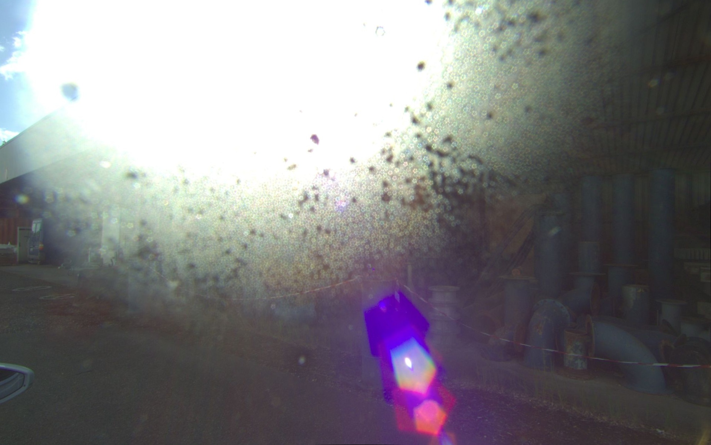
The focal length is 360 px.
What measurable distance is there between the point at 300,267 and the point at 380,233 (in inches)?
437

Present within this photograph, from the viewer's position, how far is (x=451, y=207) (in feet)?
62.3

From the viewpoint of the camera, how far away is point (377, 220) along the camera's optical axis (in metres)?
18.0

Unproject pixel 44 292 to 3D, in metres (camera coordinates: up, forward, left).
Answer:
(-1.58, 9.47, 8.10)

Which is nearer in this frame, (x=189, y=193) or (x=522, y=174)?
(x=189, y=193)

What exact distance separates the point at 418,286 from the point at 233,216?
7009mm

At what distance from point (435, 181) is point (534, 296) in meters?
13.6

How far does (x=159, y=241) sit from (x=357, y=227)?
34.1 ft

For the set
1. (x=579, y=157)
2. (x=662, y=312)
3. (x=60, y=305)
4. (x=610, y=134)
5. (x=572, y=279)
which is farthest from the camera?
(x=579, y=157)

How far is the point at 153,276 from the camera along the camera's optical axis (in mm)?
8512

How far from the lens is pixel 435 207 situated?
19541 mm

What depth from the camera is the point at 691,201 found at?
1325 cm

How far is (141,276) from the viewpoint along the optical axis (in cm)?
709

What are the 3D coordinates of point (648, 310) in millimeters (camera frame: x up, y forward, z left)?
(-1090, 5079, -4090)

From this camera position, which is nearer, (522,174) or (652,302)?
(652,302)

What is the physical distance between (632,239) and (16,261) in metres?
25.5

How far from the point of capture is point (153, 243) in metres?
8.83

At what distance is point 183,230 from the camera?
11.3 metres

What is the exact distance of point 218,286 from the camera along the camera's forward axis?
8.16 meters

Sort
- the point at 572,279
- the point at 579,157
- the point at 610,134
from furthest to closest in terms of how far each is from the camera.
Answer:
the point at 579,157, the point at 610,134, the point at 572,279

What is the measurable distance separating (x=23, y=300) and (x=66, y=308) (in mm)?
2055

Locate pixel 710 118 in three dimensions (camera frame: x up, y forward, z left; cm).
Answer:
(284, 971, -947)

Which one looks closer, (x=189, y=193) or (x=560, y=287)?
(x=560, y=287)
